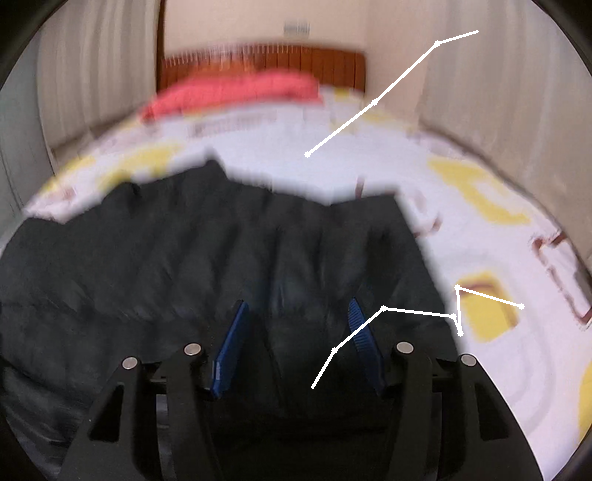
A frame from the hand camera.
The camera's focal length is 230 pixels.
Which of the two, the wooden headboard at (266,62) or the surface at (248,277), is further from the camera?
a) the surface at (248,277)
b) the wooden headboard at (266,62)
b)
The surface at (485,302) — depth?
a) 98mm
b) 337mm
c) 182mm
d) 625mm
c)
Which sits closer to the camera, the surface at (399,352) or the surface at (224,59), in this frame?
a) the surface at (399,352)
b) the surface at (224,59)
a)
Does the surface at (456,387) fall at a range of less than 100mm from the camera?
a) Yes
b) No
a)
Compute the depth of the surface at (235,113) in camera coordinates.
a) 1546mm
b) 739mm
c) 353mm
b)
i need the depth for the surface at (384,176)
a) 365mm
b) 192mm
a)
